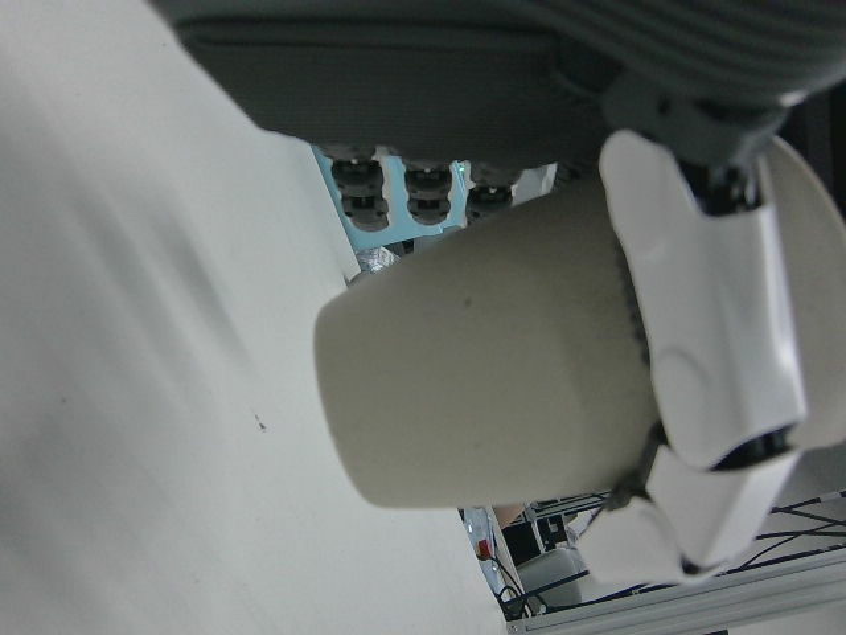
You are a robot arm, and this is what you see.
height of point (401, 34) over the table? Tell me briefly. It's 137 mm up.
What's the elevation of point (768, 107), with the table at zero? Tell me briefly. It's 173 mm up.
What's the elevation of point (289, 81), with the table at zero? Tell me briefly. Its height is 120 mm.
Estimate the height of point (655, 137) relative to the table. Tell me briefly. It's 163 mm up.
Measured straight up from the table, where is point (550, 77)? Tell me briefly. It's 153 mm up.
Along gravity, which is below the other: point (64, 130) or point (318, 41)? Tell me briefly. It's point (64, 130).
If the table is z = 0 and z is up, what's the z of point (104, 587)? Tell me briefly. It's 0 mm up.
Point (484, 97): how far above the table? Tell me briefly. Its height is 145 mm.
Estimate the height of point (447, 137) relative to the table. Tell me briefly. Its height is 138 mm.
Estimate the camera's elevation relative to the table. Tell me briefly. The camera is at 141 mm.
